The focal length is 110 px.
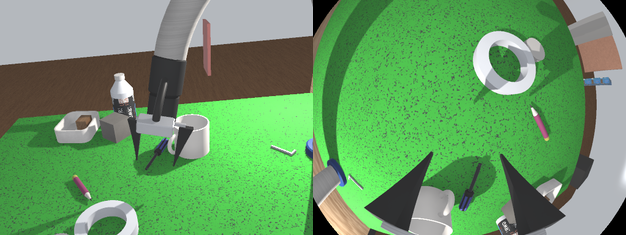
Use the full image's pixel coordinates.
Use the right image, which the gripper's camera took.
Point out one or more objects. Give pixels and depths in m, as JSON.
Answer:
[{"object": "cap", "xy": [535, 49], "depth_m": 0.164}, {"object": "screwdriver", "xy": [469, 192], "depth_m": 0.177}, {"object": "marker", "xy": [539, 123], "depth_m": 0.191}, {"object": "tray", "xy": [548, 188], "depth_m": 0.216}, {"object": "mug", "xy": [431, 212], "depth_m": 0.116}]

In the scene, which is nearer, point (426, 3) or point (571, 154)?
point (426, 3)

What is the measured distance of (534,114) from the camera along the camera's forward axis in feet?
0.615

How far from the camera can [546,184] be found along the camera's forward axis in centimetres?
23.3

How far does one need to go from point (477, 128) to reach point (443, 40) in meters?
0.160

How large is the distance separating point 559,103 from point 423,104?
30.7cm

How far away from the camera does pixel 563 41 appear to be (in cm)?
20.1

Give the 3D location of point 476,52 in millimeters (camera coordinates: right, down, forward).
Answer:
(11, -95, 139)

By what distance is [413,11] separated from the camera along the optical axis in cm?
12.5

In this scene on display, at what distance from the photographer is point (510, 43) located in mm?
153

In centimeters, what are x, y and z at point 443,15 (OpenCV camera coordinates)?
(-5.0, -19.4, 13.9)

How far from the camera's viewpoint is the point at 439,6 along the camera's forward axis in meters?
0.133

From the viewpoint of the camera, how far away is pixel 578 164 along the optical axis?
2.346 ft

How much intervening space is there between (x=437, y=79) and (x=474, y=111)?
0.253 ft

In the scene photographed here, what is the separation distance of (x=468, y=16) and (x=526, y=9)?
0.636 feet

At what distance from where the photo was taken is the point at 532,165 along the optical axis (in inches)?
8.56

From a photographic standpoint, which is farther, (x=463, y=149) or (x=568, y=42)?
(x=568, y=42)
